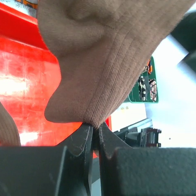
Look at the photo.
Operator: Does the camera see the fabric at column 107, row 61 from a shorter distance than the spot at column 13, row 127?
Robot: Yes.
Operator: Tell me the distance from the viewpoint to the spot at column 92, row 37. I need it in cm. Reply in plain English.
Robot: Measured from the camera, the spot at column 92, row 37 is 11.8 centimetres away.
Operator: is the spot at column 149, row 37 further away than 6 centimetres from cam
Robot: Yes.
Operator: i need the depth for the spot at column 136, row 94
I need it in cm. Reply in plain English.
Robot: From the lens, the spot at column 136, row 94 is about 64.2 centimetres away.
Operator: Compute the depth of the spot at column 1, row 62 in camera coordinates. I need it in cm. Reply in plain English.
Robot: The camera is separated from the spot at column 1, row 62 by 31.6 centimetres.
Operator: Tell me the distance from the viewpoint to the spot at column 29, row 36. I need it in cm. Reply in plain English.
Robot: The distance between the lens and the spot at column 29, row 36 is 33.5 centimetres.
